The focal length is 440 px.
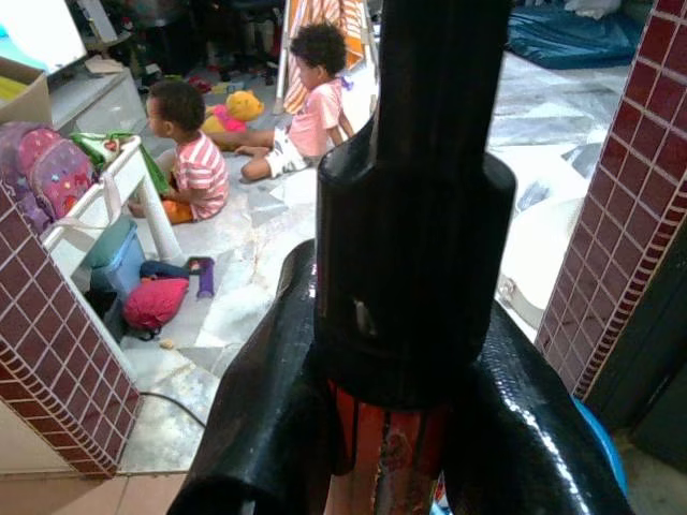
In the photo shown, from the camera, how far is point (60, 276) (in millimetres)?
731

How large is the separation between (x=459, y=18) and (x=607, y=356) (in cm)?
75.9

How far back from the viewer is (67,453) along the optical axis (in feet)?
2.56

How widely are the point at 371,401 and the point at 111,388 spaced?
94.5cm

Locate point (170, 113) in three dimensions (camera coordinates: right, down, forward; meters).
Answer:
(-0.531, -0.437, 1.306)

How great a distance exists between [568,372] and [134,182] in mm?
1026

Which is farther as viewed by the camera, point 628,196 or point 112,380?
point 112,380

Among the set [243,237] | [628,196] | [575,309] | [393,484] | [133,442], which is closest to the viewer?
[393,484]

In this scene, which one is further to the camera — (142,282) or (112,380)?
(142,282)

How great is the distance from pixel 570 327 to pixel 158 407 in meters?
0.84

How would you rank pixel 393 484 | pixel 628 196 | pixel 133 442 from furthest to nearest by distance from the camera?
pixel 133 442 > pixel 628 196 > pixel 393 484

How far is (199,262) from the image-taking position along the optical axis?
1.30m

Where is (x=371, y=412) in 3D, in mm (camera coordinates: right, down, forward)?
(3, 21, 61)

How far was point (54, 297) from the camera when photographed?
70.9 centimetres

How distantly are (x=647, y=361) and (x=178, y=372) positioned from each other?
36.50 inches

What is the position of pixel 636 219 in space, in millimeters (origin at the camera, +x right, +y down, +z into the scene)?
(372, -51, 563)

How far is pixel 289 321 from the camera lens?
0.218ft

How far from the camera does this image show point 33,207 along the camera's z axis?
78.7cm

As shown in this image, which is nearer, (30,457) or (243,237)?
(30,457)

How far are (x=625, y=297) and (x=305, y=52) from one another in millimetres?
1235

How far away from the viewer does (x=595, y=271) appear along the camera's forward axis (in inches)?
26.23

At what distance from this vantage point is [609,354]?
672 millimetres

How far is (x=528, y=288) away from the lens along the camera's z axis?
1030mm
